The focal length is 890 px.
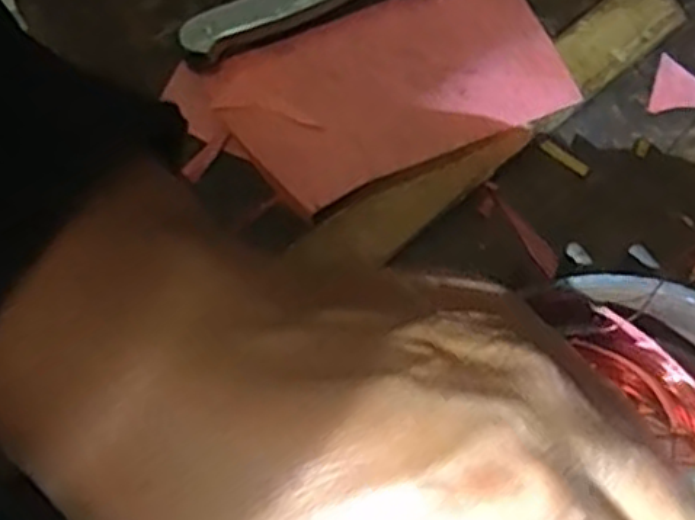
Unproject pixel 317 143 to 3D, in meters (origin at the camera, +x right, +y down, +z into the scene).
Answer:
(-0.013, -0.052, 0.396)

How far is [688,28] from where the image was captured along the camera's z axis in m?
0.403

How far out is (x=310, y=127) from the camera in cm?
39.9

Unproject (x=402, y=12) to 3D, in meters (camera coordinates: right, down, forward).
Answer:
(0.026, -0.118, 0.415)

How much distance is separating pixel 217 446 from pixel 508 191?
0.860 ft

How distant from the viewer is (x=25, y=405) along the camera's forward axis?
0.560 feet

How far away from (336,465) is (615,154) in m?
0.283

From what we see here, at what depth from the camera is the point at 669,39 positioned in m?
0.401

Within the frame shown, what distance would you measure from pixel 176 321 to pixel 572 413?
0.077m

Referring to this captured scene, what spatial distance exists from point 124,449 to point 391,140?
0.240m

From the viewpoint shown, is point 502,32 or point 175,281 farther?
point 502,32

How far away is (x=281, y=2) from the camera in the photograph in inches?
16.25

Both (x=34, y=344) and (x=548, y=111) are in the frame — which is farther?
(x=548, y=111)

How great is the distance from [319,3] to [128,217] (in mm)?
259

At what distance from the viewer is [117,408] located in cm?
16.7

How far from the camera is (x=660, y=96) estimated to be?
39.9cm

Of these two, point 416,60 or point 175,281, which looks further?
point 416,60

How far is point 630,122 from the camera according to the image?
0.399m

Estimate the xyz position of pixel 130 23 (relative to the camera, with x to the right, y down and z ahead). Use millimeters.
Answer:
(-104, -115, 439)

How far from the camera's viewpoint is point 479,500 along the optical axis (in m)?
0.153

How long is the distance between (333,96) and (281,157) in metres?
0.036
